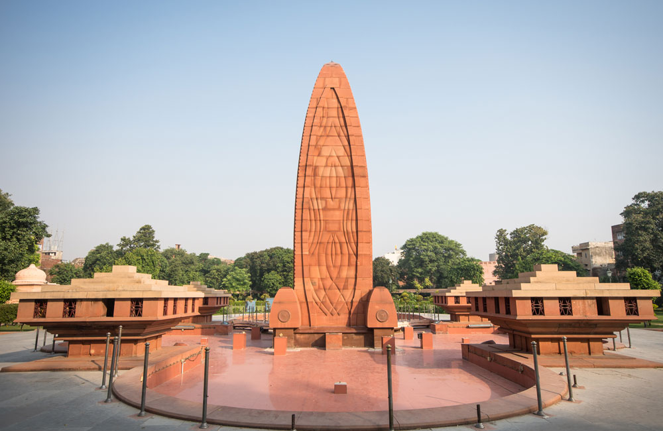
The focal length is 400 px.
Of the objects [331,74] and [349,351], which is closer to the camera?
[349,351]

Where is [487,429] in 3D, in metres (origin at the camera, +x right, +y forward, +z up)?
(2.58, 6.59, -3.53)

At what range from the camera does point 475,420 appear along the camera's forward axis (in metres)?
6.88

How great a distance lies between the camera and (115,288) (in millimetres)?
11836

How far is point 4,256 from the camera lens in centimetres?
3341

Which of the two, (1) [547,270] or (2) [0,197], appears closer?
(1) [547,270]

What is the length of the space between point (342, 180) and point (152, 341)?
36.3 feet

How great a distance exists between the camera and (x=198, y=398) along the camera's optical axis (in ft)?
30.1

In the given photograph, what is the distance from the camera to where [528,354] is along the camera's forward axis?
1173 cm

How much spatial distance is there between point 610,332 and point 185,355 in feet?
41.9

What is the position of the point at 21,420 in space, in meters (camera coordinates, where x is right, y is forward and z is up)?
(-5.45, 7.01, -3.60)

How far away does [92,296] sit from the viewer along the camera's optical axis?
1155 cm

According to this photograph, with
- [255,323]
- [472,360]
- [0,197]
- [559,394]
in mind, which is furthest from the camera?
[0,197]

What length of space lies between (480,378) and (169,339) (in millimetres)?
15980

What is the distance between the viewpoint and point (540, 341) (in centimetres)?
1183

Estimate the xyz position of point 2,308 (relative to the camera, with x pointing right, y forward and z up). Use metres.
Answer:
(-20.41, 24.73, -5.78)

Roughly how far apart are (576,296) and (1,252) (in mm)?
40649

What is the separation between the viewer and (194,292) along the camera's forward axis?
15172 millimetres

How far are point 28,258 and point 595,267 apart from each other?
74229mm

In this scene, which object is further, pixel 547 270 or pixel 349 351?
pixel 349 351

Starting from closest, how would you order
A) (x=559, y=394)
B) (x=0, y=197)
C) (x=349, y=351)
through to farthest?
(x=559, y=394) < (x=349, y=351) < (x=0, y=197)

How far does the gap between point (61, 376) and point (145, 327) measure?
2.26 meters

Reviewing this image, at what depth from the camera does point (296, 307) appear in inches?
695
